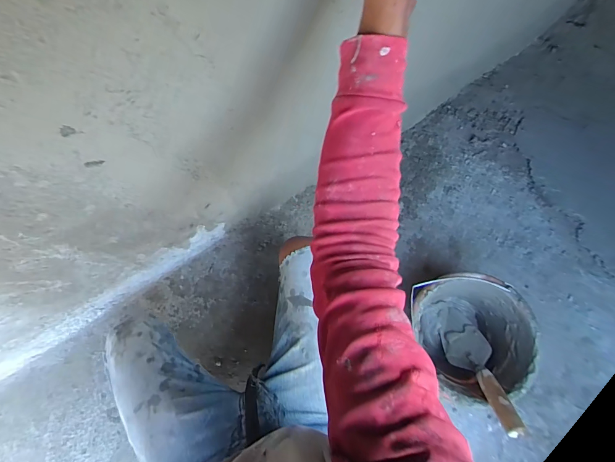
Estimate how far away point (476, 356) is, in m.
0.663
